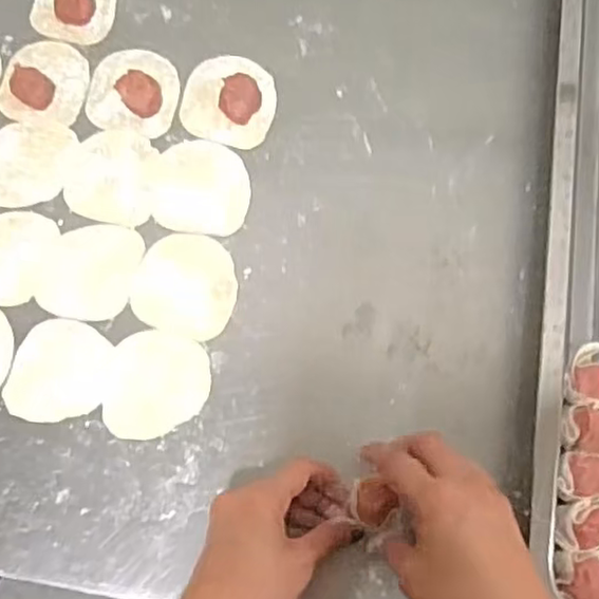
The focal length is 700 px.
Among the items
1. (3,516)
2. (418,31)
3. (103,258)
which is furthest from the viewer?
(418,31)

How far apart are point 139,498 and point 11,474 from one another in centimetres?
9.3

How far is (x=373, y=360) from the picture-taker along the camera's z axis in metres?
0.495

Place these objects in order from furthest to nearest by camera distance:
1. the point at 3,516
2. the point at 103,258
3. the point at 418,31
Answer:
the point at 418,31
the point at 103,258
the point at 3,516

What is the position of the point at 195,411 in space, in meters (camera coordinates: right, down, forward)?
(-0.072, 0.078, 0.487)

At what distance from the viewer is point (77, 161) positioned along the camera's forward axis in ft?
1.834

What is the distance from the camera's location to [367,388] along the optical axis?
1.605ft

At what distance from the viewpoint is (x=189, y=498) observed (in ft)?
1.533

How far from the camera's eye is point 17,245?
1.748ft

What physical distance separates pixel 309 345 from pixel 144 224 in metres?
0.160

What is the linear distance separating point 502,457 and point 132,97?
38.8 cm

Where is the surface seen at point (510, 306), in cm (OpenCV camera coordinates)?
(14.9, 0.5, 50.2)

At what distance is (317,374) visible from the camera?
1.622 ft

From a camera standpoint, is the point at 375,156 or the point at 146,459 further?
the point at 375,156

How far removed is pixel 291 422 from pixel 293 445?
16 mm

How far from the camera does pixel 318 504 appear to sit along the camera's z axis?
0.439 m

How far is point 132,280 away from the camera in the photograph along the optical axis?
1.712 feet

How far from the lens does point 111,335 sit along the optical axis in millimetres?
509

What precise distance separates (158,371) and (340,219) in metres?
0.176

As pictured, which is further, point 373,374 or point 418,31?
point 418,31

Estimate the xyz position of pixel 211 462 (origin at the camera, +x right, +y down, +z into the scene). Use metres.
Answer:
(-0.060, 0.110, 0.473)

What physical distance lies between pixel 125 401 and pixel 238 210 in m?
0.166

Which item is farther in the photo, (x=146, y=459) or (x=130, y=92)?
(x=130, y=92)
